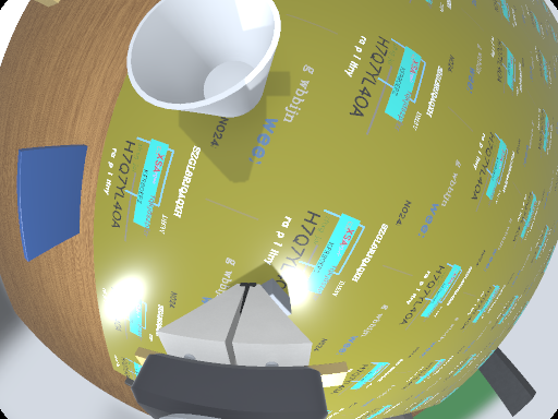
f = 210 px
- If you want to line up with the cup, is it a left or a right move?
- Left.
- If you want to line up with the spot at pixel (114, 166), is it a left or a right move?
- Left.
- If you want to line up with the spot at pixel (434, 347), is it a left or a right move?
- Right.
